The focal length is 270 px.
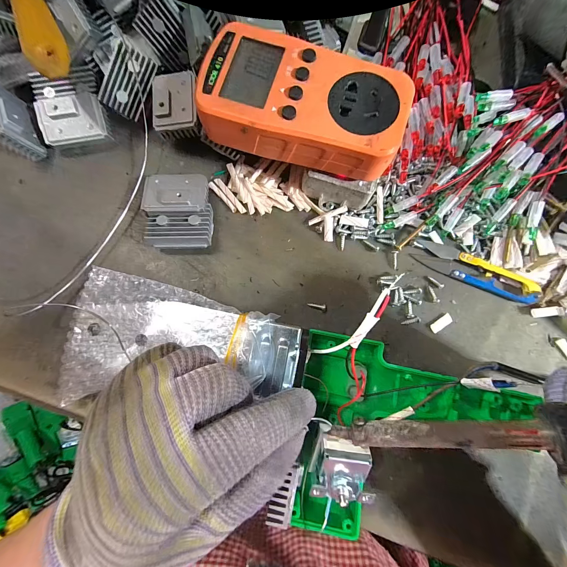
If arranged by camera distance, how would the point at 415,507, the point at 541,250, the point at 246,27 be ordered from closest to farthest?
the point at 246,27 → the point at 415,507 → the point at 541,250

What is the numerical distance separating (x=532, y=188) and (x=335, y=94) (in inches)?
6.76

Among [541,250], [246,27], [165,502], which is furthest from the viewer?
[541,250]

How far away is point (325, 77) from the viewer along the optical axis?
161mm

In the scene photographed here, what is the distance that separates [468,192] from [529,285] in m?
0.088

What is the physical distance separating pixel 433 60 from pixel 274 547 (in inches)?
14.30

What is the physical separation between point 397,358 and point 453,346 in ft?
0.150

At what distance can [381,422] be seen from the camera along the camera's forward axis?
0.142m

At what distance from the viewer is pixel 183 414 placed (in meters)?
0.104

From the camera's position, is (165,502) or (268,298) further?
(268,298)

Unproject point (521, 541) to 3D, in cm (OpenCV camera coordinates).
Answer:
(16.7, 18.0, 18.7)

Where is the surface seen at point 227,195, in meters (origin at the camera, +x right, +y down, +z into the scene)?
(-0.045, -0.070, 0.215)

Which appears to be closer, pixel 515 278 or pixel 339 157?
pixel 339 157

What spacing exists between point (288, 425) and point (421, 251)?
0.173 meters

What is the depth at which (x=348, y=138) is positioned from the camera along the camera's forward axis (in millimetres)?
156

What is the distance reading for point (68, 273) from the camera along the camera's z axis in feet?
0.661

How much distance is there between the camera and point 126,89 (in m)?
0.204

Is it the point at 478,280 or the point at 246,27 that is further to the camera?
the point at 478,280

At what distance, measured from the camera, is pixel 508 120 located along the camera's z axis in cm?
19.7

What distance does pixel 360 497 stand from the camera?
0.497 ft

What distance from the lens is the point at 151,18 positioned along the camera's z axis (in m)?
0.192

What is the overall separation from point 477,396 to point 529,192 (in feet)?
0.520

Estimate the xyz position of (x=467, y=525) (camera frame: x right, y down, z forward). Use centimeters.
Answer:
(13.1, 17.2, 19.0)
